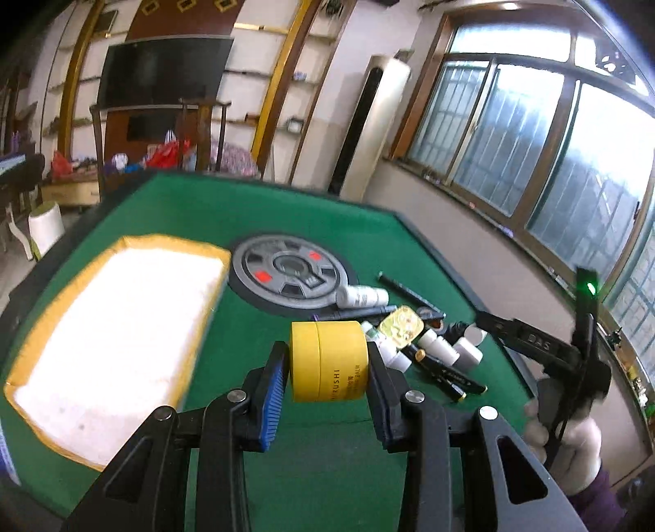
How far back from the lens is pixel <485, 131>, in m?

1.216 m

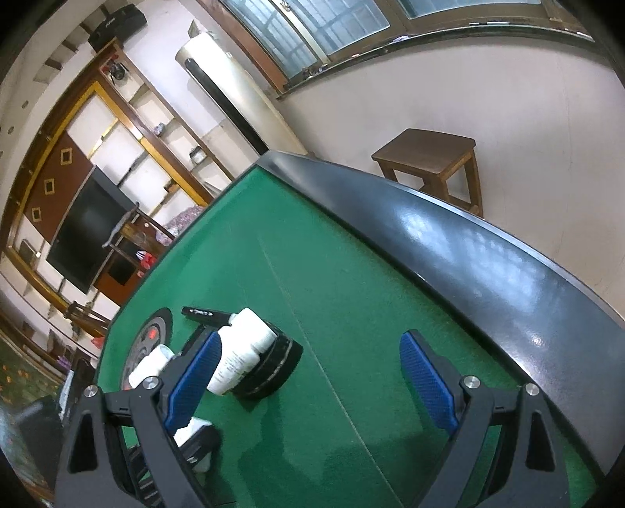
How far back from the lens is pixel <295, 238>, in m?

0.266 m

